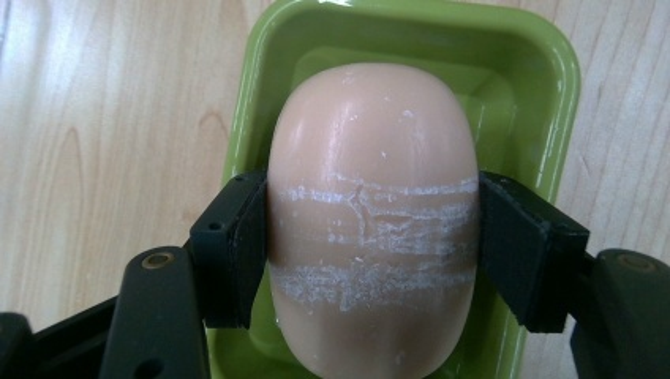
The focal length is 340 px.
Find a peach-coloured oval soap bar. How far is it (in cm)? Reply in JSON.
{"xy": [373, 196], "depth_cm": 7.4}
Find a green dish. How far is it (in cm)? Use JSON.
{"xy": [496, 51], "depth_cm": 9.5}
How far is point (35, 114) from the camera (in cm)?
14.8
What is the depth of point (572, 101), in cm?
8.8
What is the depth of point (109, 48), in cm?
14.2
